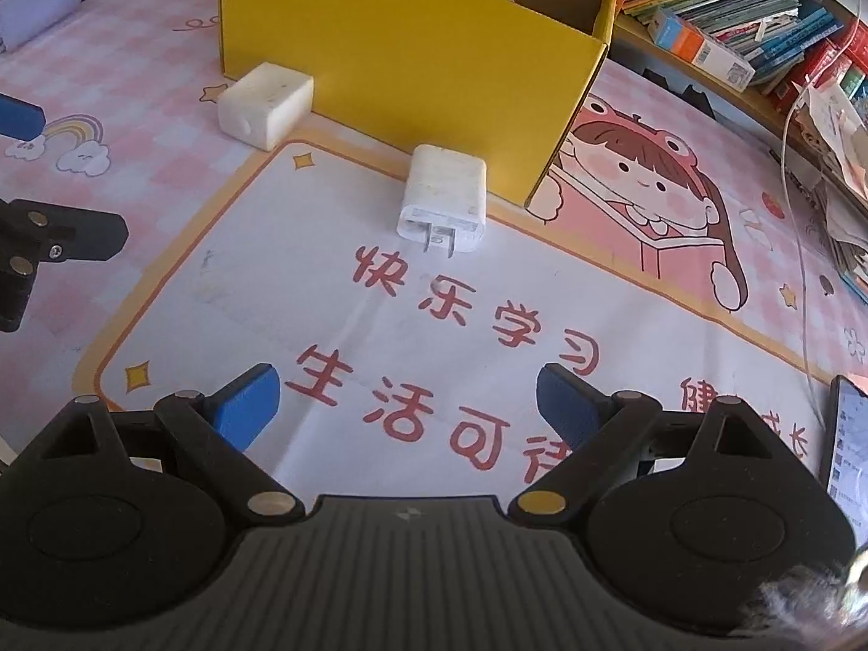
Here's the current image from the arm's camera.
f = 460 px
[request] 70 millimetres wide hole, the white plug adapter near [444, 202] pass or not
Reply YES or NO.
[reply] YES.
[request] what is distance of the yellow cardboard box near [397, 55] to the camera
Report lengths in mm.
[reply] About 235 millimetres.
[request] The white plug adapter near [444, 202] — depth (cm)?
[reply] About 22.7 centimetres.
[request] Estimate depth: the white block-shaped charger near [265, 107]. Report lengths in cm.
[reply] About 24.4 centimetres.
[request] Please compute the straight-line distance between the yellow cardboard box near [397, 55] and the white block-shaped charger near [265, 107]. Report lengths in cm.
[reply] About 8.0 centimetres.
